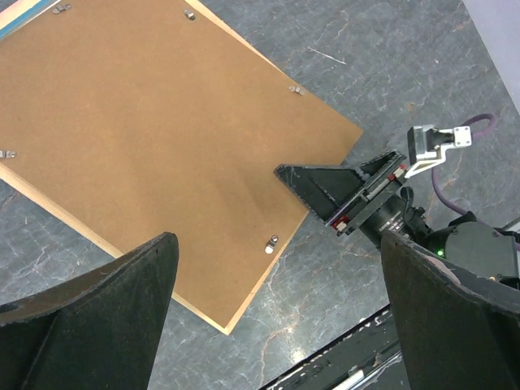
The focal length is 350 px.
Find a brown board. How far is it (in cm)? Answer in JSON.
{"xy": [151, 121], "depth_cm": 44.2}
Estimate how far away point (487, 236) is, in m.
0.296
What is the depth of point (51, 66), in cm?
42.0
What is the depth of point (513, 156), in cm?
67.4
